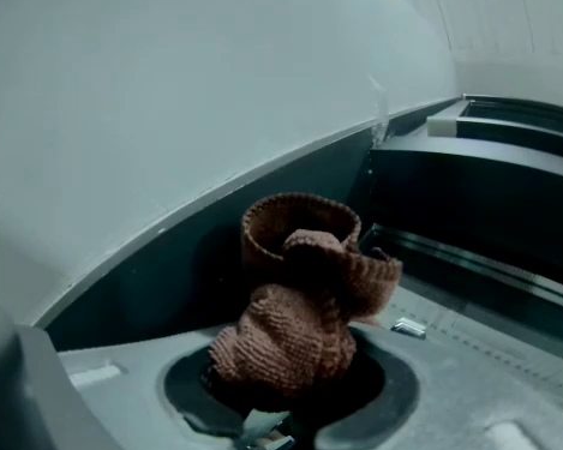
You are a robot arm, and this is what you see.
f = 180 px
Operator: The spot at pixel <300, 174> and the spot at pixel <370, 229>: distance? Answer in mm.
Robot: 112 millimetres.
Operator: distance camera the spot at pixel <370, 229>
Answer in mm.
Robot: 186 millimetres.
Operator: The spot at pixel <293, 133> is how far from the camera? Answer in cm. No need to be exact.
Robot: 14 centimetres.
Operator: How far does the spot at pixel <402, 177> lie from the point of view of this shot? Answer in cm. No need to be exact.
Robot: 14 centimetres.
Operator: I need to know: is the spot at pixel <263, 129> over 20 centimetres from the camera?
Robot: No.
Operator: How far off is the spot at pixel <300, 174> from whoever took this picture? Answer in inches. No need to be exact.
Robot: 5 inches.
